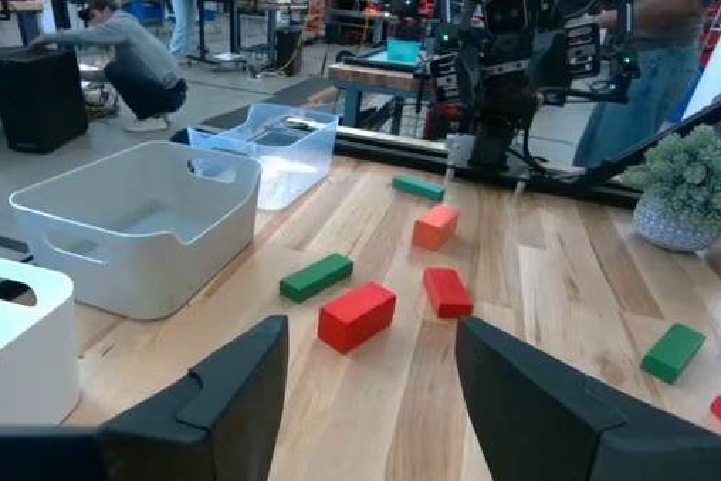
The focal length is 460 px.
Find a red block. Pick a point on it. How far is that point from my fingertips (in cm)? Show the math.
Where the fingertips would meet: at (380, 340), depth: about 11.0 cm
Red block: at (358, 312), depth: about 34.9 cm
Ahead = object depth - fingertip depth = 34.9 - 11.0 = 23.9 cm
Right of the fingertips: about 0.5 cm
Down from the fingertips: about 2.1 cm
Total distance = sqrt(ahead^2 + right^2 + down^2) = sqrt(23.9^2 + 0.5^2 + 2.1^2) = 24.0 cm
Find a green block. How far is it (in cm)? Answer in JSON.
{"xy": [673, 349], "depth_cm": 36.6}
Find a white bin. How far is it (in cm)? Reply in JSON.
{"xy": [115, 247], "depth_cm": 32.1}
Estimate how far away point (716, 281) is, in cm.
50.2
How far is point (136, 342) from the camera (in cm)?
33.7
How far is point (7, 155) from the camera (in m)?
3.141
